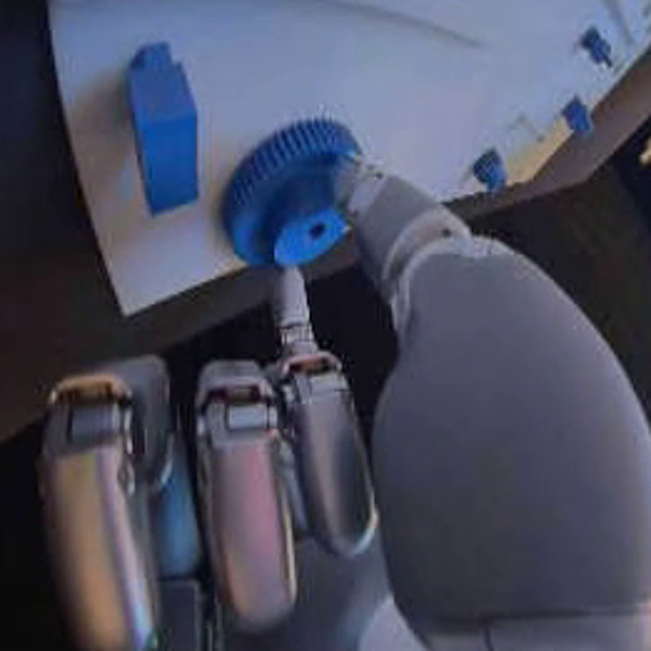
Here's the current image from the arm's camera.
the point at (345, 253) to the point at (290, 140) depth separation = 5.2in
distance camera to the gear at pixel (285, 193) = 4.5in
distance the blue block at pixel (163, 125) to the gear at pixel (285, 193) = 2.4in
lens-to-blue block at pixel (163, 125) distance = 2.2in
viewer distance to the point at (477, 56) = 4.6in
